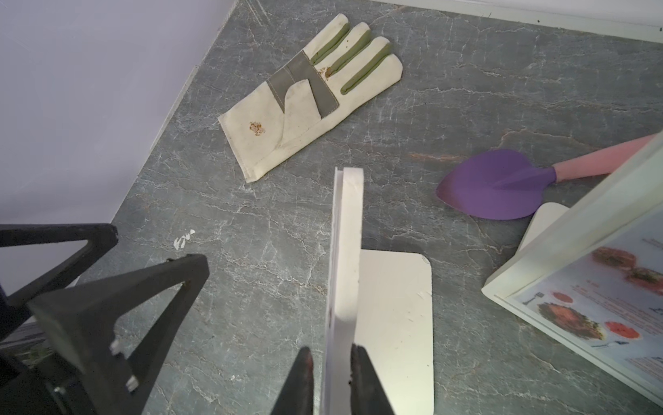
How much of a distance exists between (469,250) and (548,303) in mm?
79

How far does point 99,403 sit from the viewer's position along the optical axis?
10.0 cm

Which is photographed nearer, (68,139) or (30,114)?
(30,114)

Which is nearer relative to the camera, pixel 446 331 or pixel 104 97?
pixel 446 331

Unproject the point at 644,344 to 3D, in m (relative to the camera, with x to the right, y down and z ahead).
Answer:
(0.202, 0.083, 0.176)

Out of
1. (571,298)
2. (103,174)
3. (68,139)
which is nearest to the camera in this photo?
(571,298)

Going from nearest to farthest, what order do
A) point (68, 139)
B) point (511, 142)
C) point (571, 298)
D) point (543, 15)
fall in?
1. point (571, 298)
2. point (511, 142)
3. point (543, 15)
4. point (68, 139)

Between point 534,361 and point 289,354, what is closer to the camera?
point 534,361

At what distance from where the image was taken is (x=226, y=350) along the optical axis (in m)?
0.326

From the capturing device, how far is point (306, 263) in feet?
1.066

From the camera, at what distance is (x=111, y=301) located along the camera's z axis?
10.3cm

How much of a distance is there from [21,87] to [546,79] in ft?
2.061

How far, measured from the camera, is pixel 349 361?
0.278ft

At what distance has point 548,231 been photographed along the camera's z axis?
167 mm

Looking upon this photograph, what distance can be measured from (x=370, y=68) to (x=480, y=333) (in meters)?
0.315

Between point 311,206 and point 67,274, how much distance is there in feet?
0.749

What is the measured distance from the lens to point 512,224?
0.275 metres

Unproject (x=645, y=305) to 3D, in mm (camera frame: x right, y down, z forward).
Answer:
(178, 52, 155)

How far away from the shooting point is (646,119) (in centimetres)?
26.6

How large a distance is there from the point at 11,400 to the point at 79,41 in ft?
1.502

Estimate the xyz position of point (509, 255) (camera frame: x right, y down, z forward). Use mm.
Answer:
(175, 44, 268)

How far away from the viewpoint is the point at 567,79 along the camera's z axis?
0.296m

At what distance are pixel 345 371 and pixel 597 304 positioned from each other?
7.65 inches
